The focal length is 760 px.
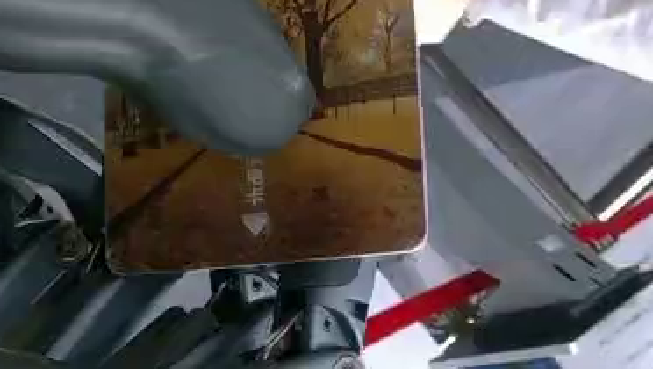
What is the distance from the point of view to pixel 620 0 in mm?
561

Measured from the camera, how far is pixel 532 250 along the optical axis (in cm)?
150.6

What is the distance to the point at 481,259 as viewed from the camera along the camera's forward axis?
1551mm

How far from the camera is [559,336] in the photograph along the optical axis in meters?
1.325

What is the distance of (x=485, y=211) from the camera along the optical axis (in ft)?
5.057

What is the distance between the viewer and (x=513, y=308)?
151.3 centimetres

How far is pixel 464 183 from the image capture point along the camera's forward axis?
158.8cm

